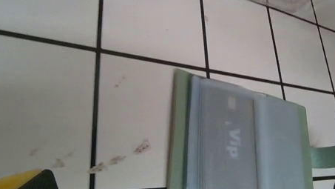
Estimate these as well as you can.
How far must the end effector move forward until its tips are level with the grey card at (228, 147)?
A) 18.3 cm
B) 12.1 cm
B)
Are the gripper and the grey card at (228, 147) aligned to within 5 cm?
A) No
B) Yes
A)
